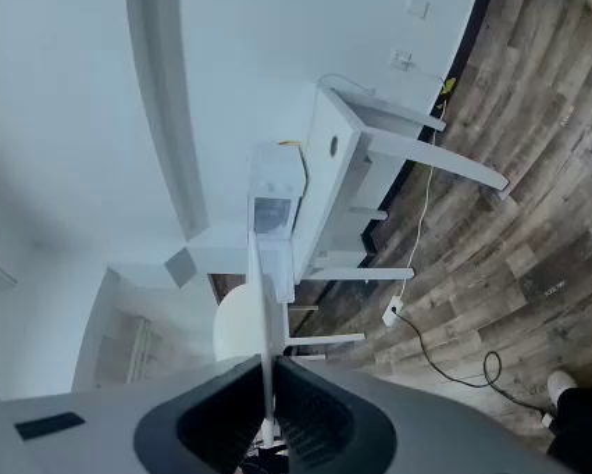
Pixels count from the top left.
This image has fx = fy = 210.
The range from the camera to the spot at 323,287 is 2.569 m.
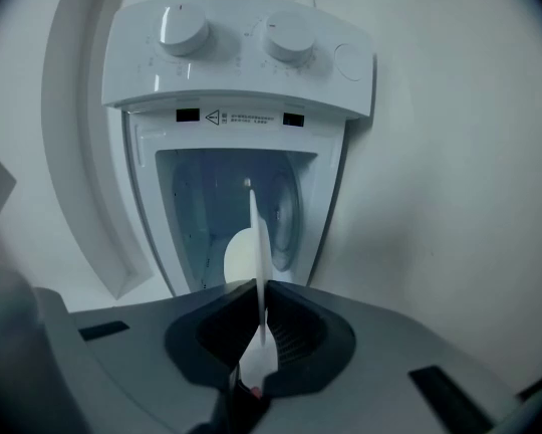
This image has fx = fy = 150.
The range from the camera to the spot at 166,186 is 0.144 m.
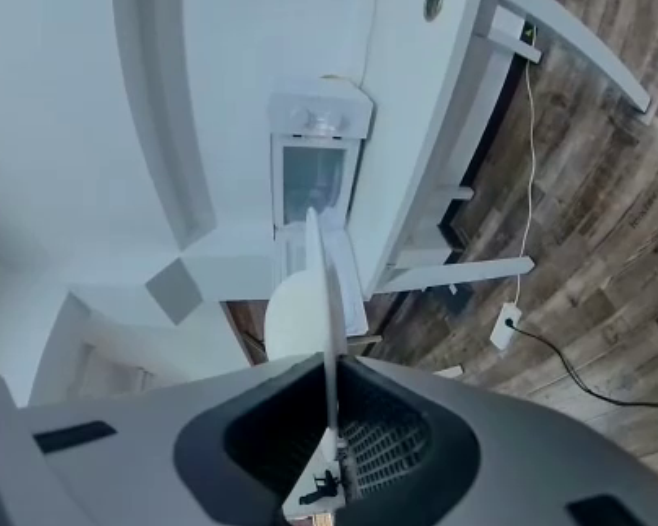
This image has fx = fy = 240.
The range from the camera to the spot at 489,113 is 0.849 m.
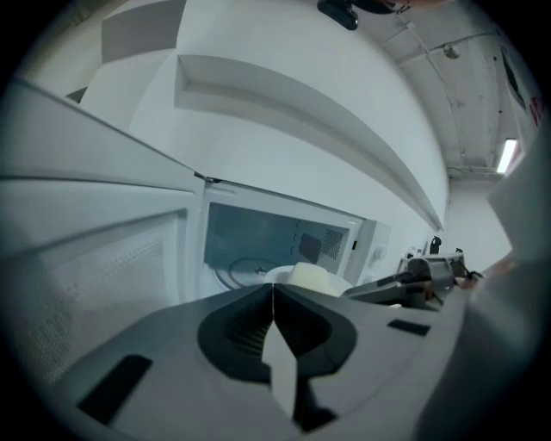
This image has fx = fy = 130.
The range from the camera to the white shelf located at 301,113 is 0.495 m.
